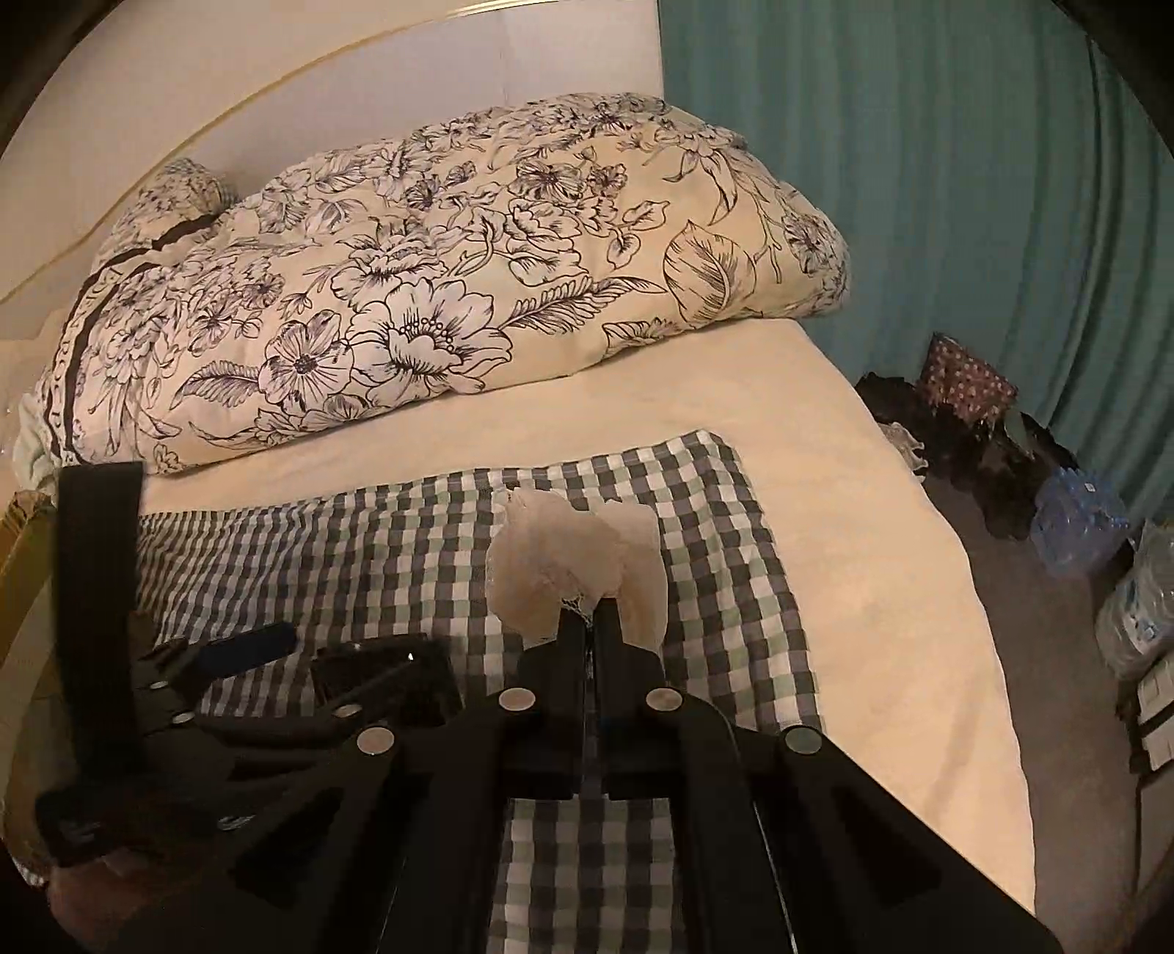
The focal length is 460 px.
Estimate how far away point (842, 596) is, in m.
0.201
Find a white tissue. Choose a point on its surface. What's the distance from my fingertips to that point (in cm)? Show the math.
Where the fingertips would meet: pixel (590, 618), depth ≈ 12.9 cm
White tissue: pixel (552, 551), depth ≈ 13.0 cm
Ahead = object depth − fingertip depth = 13.0 − 12.9 = 0.1 cm
Right of the fingertips ≈ -1.1 cm
Down from the fingertips ≈ -2.0 cm
Distance = √(ahead² + right² + down²) = √(0.1² + (-1.1)² + (-2.0)²) = 2.3 cm
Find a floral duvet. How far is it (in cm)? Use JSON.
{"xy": [499, 246], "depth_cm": 34.1}
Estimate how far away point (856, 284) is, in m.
1.006
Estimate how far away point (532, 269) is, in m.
0.342
